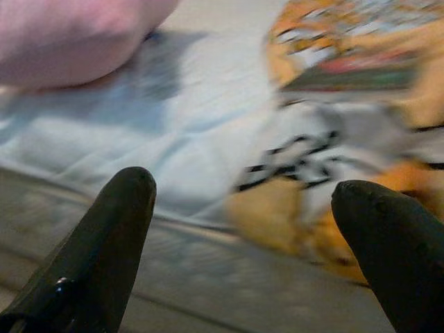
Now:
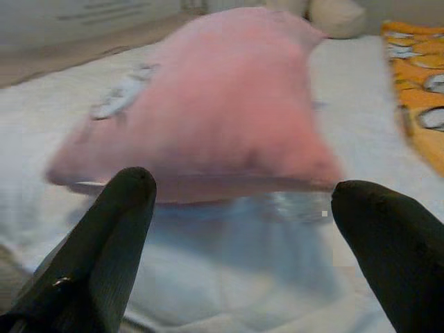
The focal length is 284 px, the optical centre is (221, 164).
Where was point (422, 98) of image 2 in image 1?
[292, 23]
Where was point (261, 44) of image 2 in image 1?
out of view
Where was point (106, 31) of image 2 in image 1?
out of view
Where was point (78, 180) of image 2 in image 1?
out of view
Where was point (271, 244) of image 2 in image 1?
[129, 111]
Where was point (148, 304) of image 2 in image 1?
[40, 158]
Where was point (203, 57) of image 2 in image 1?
out of view
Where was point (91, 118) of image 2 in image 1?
out of view
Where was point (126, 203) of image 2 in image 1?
on the gripper
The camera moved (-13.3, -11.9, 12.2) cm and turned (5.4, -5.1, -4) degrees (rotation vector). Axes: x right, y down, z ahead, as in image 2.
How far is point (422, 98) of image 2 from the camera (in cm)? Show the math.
In image 1: (292, 23)
Lens distortion: small
With the camera's turn undone = (292, 23) rotated by (-5.4, 5.1, 4) degrees = (325, 58)
Shift in x = 325 − 422 = -97 px
Pixels from centre = 325 − 221 = 104 px
Depth = (focal length × move right − pixels from centre × move ahead) ÷ shift = (284 × (-13.3) − 104 × 12.2) ÷ (-97) = (-3777.2 − 1268.8) ÷ (-97) = -5046 ÷ (-97) = 52.0 cm
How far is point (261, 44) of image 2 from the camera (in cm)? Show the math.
In image 1: out of view, so can't triangulate
Depth by eye ≈ 25.3 cm
